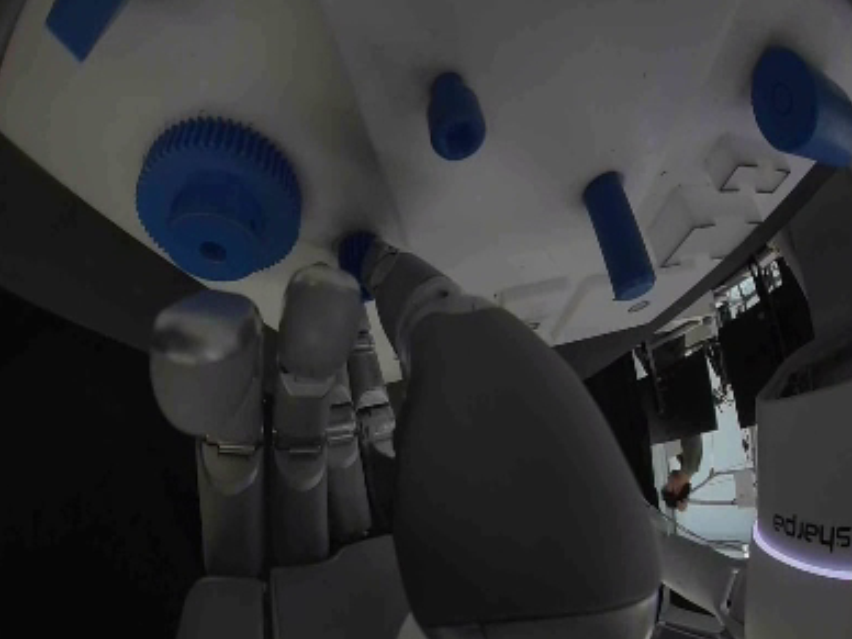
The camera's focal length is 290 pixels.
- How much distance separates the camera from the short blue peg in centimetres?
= 5.5
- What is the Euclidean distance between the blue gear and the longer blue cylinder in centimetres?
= 13.0
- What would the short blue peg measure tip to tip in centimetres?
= 1.8
